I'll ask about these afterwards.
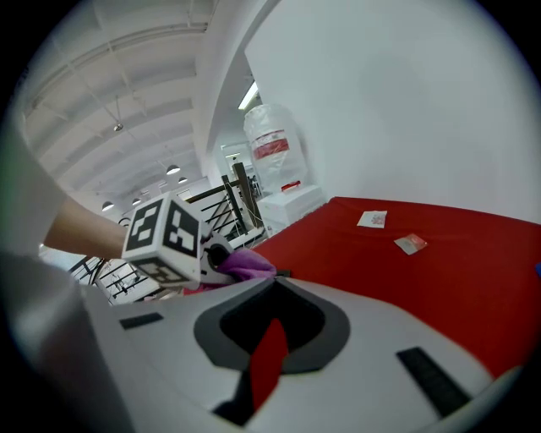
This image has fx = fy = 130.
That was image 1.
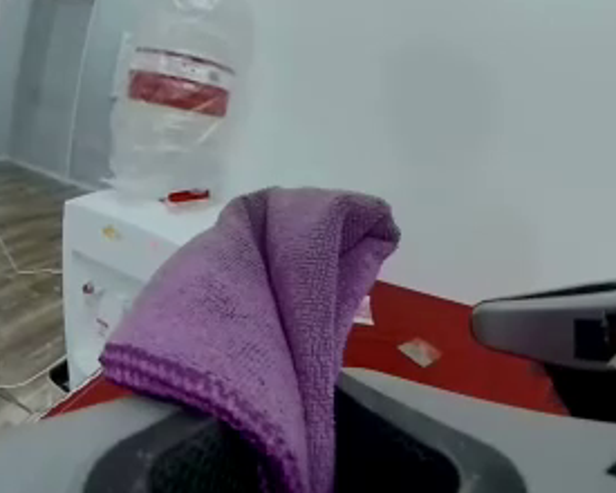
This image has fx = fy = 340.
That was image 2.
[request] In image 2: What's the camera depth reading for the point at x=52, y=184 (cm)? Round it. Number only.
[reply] 307
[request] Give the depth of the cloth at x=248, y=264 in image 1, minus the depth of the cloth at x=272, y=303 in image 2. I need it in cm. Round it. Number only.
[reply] 13
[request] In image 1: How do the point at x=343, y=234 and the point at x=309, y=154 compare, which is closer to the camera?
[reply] point at x=343, y=234
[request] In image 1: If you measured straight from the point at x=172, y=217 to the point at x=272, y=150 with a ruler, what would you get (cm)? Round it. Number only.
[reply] 55
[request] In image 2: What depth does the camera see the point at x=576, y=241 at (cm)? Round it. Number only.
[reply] 75
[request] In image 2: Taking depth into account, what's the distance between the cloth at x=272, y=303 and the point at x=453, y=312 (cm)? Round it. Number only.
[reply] 78
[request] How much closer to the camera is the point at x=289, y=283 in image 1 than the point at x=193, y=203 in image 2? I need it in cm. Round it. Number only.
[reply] 59
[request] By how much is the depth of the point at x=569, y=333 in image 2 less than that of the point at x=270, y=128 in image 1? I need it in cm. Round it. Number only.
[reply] 39
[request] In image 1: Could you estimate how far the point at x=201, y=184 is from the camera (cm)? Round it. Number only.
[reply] 456
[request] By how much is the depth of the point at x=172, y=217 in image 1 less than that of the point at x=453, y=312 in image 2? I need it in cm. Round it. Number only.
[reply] 67
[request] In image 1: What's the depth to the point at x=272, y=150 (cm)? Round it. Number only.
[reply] 56
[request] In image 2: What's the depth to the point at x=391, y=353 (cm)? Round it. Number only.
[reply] 58
